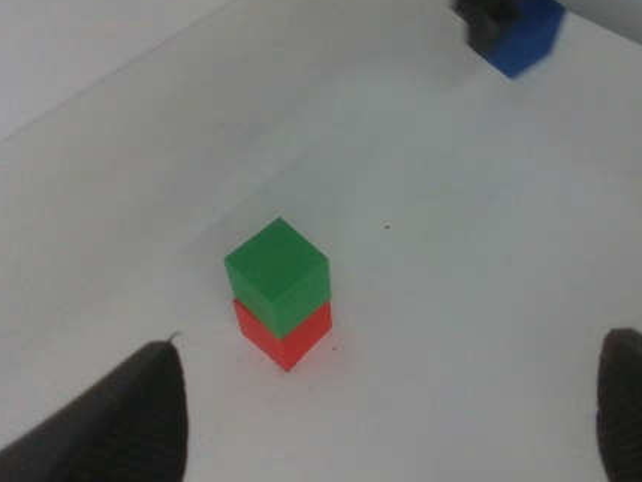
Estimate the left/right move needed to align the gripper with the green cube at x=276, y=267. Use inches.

2.5 in left.

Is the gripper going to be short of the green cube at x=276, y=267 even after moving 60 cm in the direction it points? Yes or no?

No.

